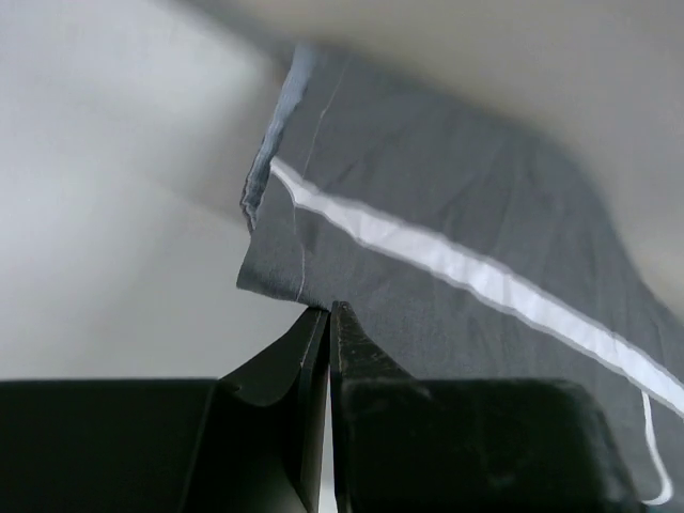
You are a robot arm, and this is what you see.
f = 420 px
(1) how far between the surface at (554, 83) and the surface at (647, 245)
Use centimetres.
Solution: approx. 31.1cm
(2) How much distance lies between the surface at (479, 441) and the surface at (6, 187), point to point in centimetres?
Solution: approx. 34.2cm
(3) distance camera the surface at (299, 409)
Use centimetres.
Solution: approx. 7.5cm
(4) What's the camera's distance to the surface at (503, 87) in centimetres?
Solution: approx. 41.3cm
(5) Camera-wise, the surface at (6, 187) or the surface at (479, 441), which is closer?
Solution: the surface at (479, 441)
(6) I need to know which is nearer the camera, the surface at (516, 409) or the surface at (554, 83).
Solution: the surface at (516, 409)
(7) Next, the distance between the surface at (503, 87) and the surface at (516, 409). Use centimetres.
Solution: approx. 44.8cm
